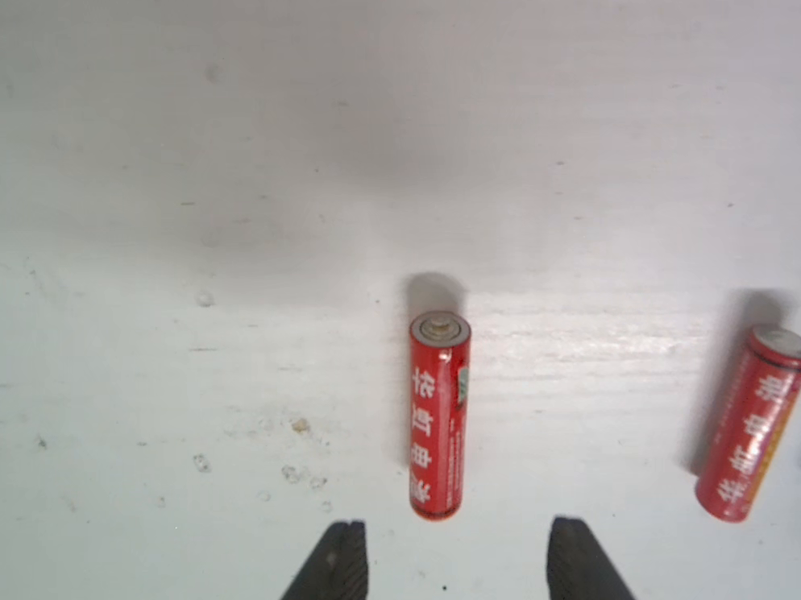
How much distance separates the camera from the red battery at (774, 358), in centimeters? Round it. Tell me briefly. The distance from the camera to the red battery at (774, 358) is 12 cm.
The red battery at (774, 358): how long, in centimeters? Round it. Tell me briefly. The longest measurement of the red battery at (774, 358) is around 5 cm.
